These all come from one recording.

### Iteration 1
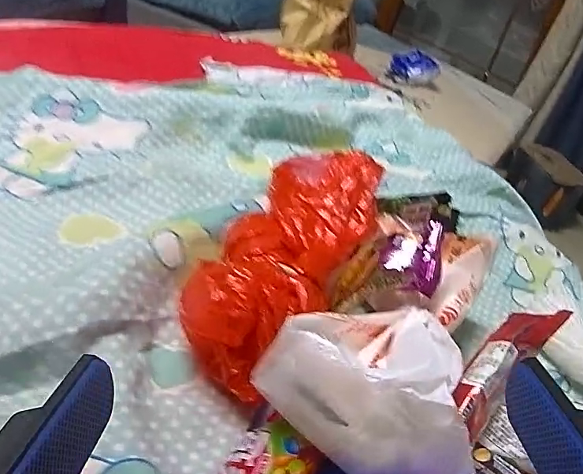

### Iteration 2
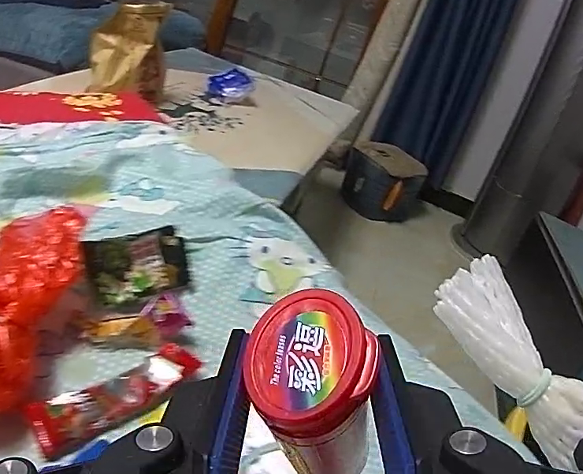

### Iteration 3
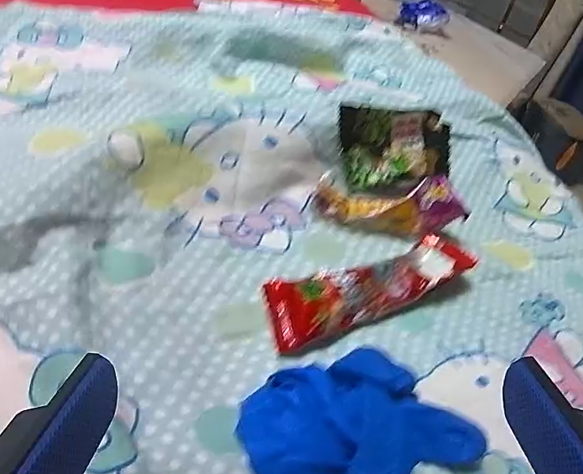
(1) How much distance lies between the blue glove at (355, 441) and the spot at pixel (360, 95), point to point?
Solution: 9.5 inches
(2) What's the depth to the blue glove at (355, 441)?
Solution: 5.4 inches
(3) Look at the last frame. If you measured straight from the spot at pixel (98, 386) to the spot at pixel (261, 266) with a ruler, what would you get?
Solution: 4.9 inches
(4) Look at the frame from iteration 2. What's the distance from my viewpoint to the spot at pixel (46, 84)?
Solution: 39.6 inches
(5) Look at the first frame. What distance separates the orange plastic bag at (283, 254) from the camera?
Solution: 8.4 inches
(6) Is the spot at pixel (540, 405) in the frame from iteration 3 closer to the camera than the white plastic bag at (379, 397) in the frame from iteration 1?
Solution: yes
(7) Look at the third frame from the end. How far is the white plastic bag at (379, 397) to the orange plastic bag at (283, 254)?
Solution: 3.7 inches
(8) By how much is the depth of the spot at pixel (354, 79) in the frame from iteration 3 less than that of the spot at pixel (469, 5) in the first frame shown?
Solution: 68.3 inches
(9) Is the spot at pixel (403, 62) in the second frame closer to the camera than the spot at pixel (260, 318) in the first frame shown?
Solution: no
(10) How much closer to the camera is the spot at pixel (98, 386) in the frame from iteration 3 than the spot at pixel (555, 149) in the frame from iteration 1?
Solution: 68.6 inches
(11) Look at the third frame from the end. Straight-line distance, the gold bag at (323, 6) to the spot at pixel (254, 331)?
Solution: 36.1 inches
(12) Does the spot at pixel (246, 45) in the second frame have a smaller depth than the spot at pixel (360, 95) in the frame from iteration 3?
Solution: no
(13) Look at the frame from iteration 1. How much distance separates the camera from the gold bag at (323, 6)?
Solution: 36.8 inches
